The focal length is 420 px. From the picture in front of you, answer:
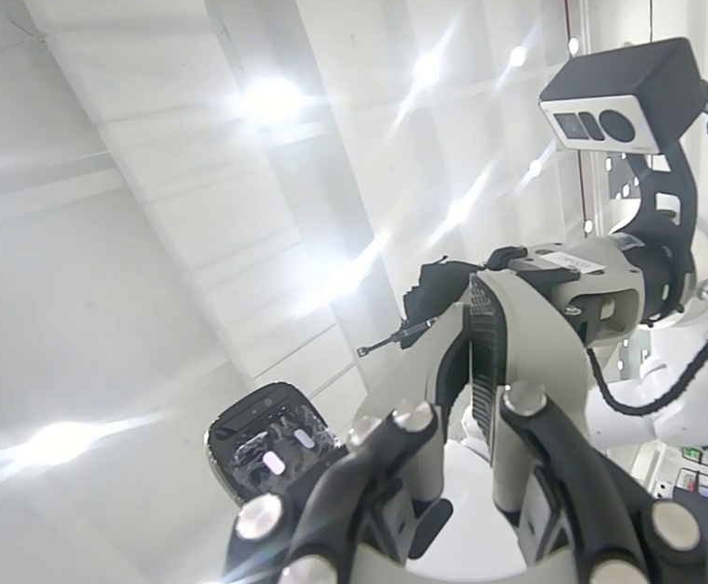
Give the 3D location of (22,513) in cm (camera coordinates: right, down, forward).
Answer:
(-170.3, 120.8, 281.3)

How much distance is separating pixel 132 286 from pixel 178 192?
695 mm

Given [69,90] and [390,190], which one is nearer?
[69,90]

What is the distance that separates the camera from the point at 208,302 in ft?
9.940

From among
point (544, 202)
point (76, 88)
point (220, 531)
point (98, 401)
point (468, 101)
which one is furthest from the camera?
point (544, 202)

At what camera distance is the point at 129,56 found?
263.3 cm

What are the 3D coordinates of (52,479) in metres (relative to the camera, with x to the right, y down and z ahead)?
(-1.602, 1.063, 2.875)

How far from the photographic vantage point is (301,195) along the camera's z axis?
3.631 m

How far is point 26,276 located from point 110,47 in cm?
129.8

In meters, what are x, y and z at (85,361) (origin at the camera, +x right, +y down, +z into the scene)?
(-1.484, 0.417, 2.959)

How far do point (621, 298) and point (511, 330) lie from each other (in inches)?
5.27

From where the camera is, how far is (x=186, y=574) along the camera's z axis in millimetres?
3408

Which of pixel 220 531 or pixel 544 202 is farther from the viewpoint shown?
pixel 544 202

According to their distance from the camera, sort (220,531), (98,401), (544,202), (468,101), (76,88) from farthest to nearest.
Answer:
(544,202)
(468,101)
(220,531)
(98,401)
(76,88)

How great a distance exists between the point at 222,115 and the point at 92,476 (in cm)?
237.2

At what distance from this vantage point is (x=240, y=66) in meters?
3.197

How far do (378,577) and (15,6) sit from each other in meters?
3.297

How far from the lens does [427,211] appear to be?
14.366 feet

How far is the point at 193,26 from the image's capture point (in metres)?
2.797

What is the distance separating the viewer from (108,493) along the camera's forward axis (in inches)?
123.39

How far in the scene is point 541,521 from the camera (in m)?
0.078

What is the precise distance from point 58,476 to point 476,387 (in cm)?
338.6

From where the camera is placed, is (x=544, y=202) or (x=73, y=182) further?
(x=544, y=202)
